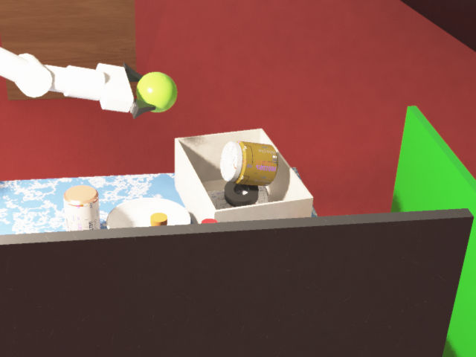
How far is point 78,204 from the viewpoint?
1506mm

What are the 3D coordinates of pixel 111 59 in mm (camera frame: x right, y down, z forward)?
(-642, -601, 4060)

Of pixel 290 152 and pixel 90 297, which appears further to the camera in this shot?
pixel 290 152

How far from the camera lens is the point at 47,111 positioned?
157.48 inches

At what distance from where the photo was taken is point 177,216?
64.82 inches

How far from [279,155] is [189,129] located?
2.230 meters

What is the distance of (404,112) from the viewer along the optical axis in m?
4.152

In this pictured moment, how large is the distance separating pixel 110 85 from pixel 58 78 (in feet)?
0.338

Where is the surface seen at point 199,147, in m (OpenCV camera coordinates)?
(-0.084, -0.068, 1.768)

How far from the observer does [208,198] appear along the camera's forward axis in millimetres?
1536

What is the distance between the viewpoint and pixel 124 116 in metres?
3.985

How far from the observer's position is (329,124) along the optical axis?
399.9cm

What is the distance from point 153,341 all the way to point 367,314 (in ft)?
0.928

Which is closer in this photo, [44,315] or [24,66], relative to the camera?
[44,315]

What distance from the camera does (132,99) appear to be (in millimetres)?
1573

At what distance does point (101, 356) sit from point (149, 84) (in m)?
0.719

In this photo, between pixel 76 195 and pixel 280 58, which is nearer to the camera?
pixel 76 195

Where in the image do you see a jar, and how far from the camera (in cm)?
(249, 163), 159.4 cm
